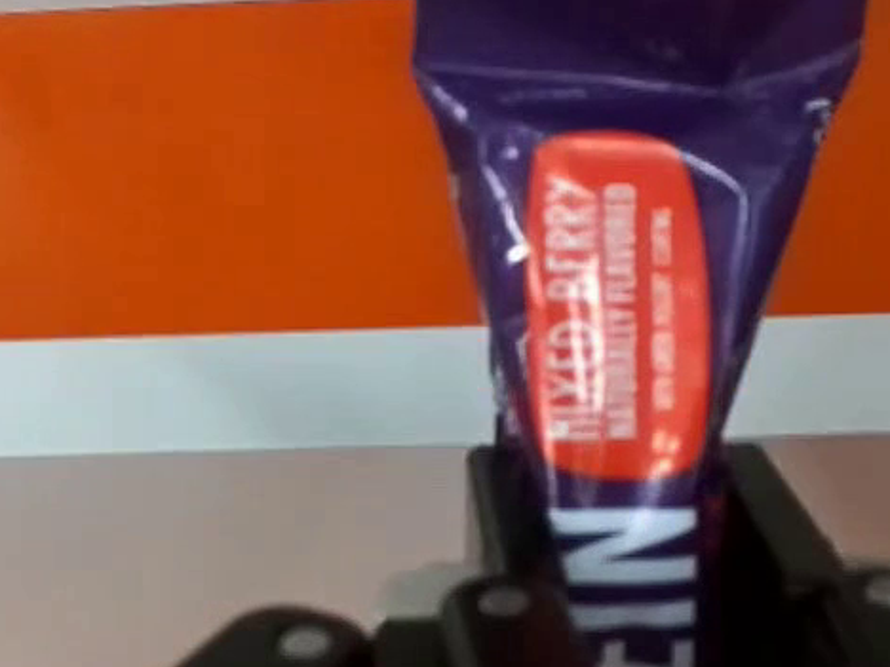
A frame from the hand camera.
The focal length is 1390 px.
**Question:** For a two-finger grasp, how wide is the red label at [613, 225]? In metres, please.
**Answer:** 0.019 metres.

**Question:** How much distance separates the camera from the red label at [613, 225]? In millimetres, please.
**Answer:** 150 millimetres.

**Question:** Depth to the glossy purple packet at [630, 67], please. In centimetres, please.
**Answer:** 14.9 centimetres.

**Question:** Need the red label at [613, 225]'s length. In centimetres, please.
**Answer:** 3.7 centimetres.

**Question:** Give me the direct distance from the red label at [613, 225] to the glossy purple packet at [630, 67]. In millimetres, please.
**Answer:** 17 millimetres.

